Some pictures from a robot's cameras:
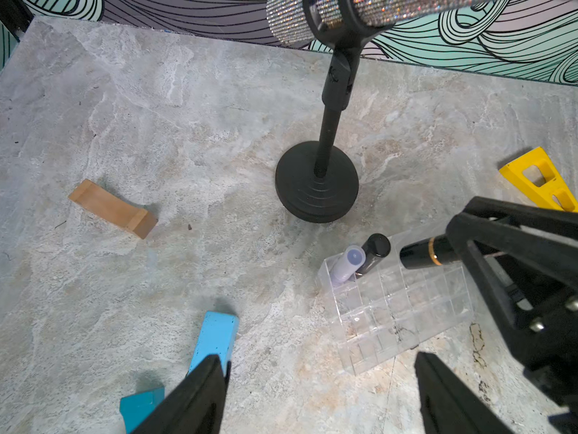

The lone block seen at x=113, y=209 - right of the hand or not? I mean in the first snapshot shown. no
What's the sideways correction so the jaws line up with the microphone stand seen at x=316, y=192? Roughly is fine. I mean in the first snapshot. 5 mm to the left
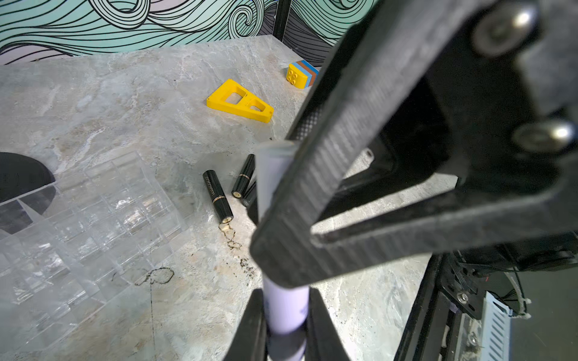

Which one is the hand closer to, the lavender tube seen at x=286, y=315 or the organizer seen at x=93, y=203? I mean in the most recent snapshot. the lavender tube
